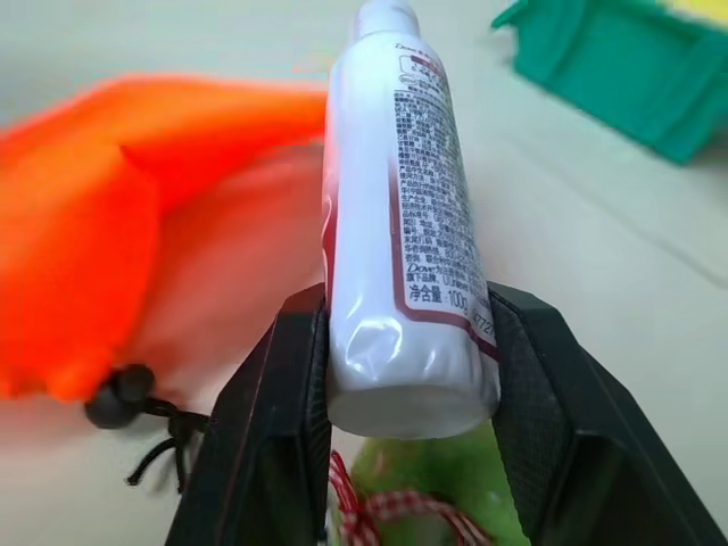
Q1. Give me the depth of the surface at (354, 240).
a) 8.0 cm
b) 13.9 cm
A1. a

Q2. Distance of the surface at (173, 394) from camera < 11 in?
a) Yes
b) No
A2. a

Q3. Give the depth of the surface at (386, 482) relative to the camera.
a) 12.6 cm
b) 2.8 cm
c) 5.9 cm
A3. a

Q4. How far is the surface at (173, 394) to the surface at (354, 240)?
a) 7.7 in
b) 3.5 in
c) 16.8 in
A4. b

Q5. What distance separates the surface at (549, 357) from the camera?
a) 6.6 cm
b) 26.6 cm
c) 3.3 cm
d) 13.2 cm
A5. a

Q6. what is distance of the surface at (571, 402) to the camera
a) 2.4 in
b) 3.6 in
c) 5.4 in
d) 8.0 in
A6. a

